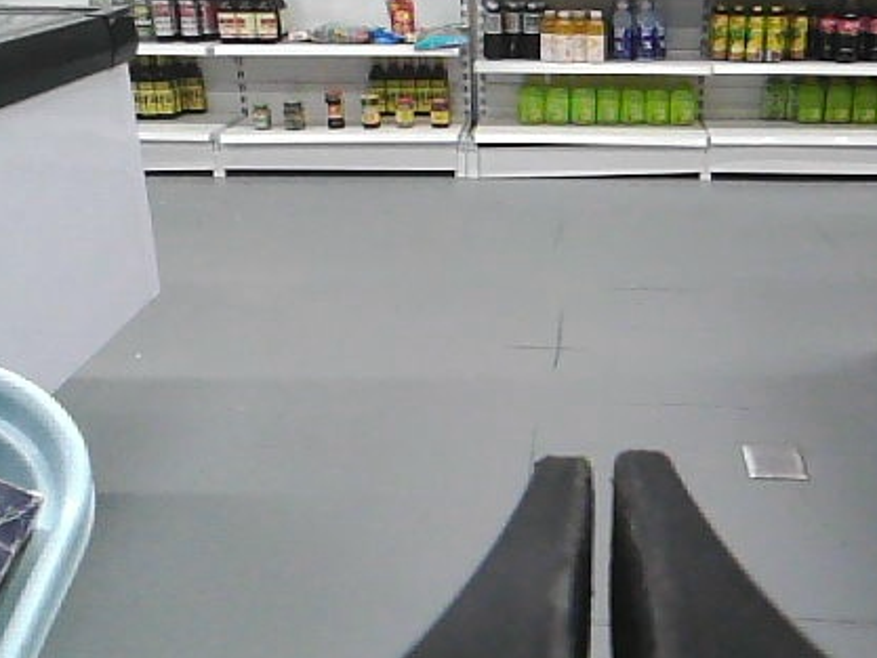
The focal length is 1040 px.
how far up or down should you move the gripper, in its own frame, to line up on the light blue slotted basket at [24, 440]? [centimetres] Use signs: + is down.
9.8
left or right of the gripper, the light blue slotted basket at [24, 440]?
left
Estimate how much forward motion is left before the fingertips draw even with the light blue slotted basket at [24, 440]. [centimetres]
18.9
